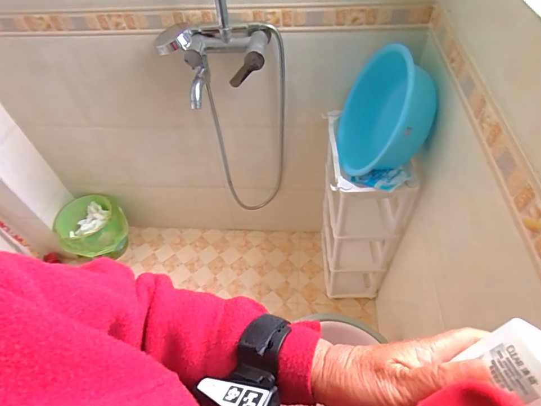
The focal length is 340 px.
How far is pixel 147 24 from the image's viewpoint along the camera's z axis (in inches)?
33.96

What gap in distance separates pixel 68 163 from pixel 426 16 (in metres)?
1.30

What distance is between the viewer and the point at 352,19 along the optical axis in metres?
0.83

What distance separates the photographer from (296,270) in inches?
55.54

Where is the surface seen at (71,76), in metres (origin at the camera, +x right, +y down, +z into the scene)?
(-0.595, -0.378, 1.013)

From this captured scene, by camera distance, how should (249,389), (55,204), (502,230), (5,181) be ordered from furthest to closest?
(55,204), (5,181), (502,230), (249,389)

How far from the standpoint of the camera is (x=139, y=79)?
1.00 m

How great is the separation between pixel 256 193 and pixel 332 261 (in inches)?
16.25

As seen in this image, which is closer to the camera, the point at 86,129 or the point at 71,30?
the point at 71,30

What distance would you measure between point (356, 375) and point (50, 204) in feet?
4.73

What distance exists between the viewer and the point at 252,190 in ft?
4.38

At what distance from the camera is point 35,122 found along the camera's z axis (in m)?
1.15

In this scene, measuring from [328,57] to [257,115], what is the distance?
0.28 meters

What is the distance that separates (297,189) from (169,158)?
1.647ft

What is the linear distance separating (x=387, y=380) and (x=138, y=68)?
1.01m

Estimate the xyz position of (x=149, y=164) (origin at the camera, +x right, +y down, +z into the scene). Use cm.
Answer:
(-46.7, -14.9, 131.3)

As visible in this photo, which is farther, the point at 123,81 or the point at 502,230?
the point at 123,81

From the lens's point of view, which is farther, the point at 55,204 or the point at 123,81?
the point at 55,204

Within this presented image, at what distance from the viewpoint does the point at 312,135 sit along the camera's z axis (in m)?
1.14

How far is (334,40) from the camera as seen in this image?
2.880 ft

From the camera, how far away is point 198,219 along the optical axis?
5.059ft

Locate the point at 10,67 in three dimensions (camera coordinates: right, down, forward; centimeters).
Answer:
(-75.6, -39.5, 98.7)

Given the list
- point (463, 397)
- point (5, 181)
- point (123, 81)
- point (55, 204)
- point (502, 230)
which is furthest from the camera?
point (55, 204)
